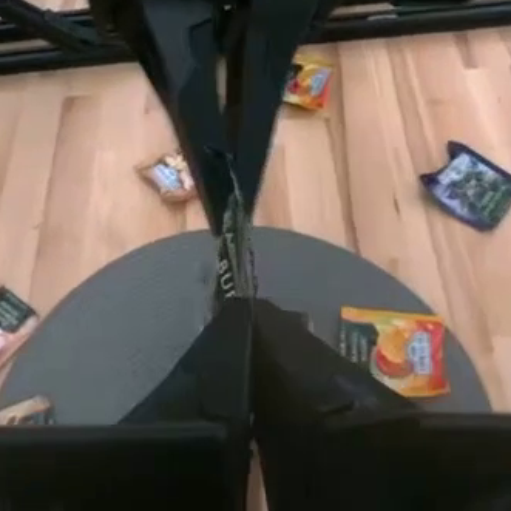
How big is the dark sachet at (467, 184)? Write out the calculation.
True size ~ 6.4 cm
Endpoints: (442, 170), (508, 209)
Apparent size = sqrt((508 - 442)**2 + (209 - 170)**2) = 77 px
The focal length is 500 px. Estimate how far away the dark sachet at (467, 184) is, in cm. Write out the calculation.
Depth = focal length * true size / apparent size = 500 * 6.4 / 77 = 41.6 cm
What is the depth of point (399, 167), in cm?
45.1
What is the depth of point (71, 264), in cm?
44.5
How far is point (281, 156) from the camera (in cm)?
47.2
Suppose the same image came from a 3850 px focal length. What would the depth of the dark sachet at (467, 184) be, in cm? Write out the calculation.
Depth = focal length * true size / apparent size = 3850 * 6.4 / 77 = 320.0 cm
